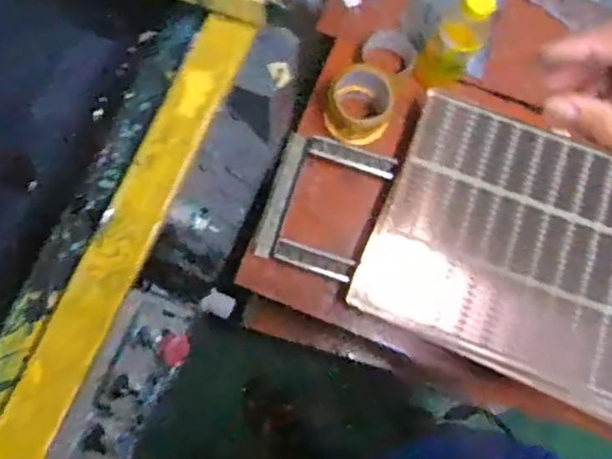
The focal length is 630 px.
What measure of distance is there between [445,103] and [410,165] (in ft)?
0.35

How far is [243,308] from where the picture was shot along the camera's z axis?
1.14m

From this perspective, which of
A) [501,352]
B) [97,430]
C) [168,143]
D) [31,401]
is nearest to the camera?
[31,401]

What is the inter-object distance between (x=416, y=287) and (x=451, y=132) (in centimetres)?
23.2

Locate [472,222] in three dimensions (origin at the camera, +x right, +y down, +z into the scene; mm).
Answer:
(241, -11, 925)

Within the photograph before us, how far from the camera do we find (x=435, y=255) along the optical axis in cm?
89.9

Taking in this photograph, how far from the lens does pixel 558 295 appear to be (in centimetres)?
92.2

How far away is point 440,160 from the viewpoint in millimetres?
922

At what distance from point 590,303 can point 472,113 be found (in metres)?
0.32

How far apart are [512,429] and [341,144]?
0.53 m

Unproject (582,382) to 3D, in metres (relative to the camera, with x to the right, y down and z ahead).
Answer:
(0.383, 0.211, 0.904)

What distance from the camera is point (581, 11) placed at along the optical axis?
102.1 cm

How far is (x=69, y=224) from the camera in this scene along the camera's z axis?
0.52 metres

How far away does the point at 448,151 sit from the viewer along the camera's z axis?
92.2 centimetres

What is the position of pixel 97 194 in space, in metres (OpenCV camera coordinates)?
(-0.174, -0.029, 0.514)

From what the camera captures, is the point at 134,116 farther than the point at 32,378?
Yes

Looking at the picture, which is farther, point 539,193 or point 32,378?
point 539,193

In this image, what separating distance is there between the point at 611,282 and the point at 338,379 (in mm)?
490

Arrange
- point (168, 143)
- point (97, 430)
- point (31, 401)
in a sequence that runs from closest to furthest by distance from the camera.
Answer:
point (31, 401)
point (168, 143)
point (97, 430)

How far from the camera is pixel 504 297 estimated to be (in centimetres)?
90.9

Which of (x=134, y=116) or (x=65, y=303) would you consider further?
(x=134, y=116)

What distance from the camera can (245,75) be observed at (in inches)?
27.01

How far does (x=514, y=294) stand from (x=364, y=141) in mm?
308
